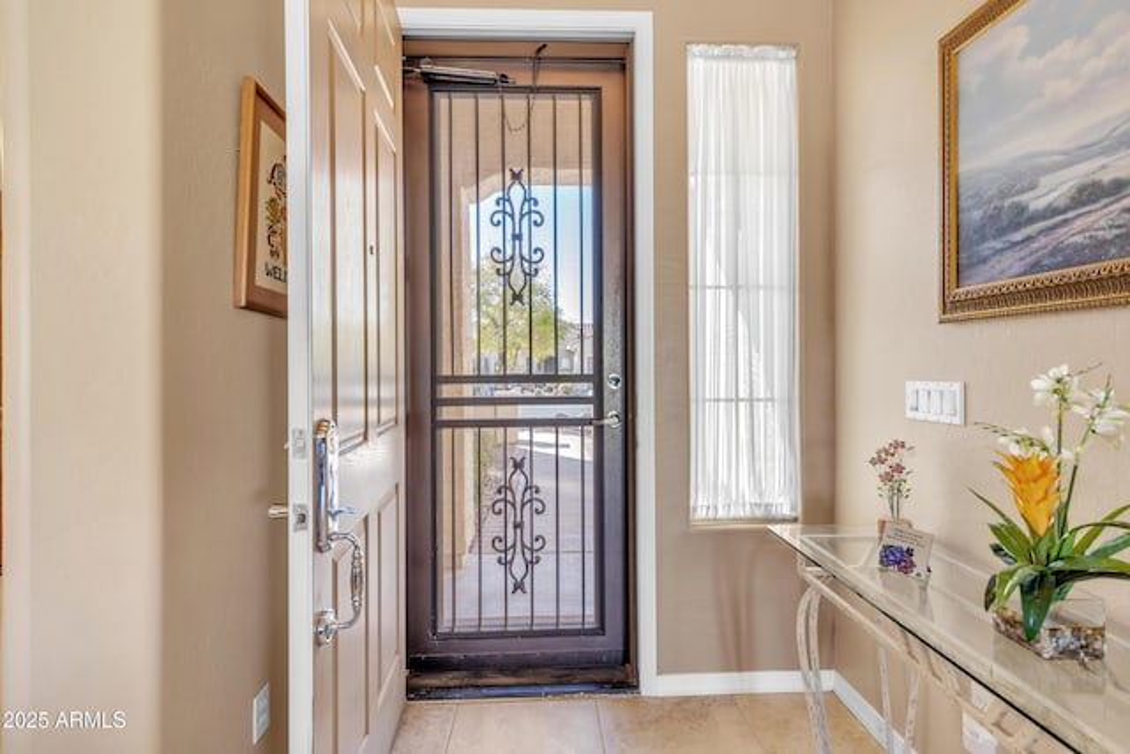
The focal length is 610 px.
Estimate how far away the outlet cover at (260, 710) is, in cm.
136.7
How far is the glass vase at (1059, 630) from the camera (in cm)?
102.1
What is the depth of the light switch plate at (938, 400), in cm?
170.5
